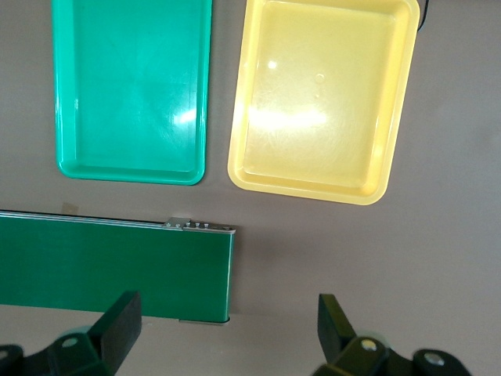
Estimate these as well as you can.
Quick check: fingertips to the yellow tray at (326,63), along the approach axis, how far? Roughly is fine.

36 centimeters.

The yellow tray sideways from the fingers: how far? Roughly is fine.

Right 14 centimeters.

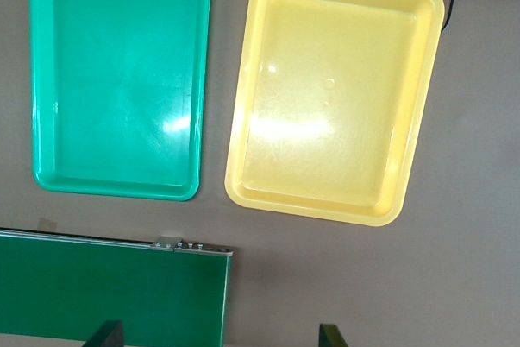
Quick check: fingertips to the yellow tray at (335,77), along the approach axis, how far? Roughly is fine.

35 centimeters.

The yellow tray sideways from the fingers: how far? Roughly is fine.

Right 14 centimeters.

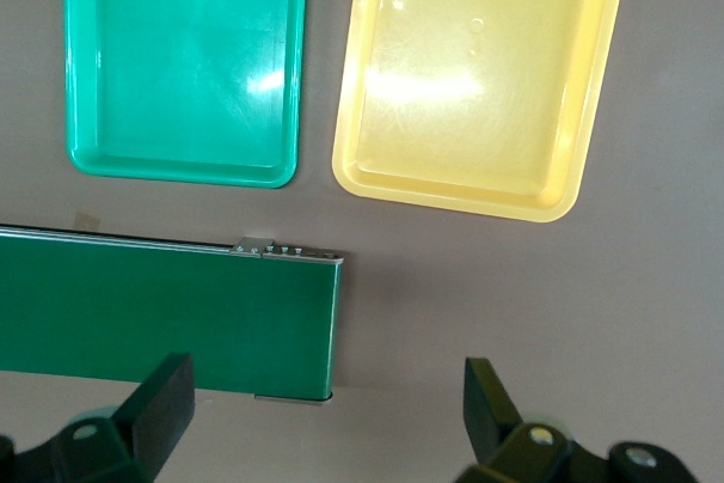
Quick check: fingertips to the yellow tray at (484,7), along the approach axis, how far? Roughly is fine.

35 centimeters.

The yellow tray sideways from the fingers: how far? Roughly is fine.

Right 14 centimeters.

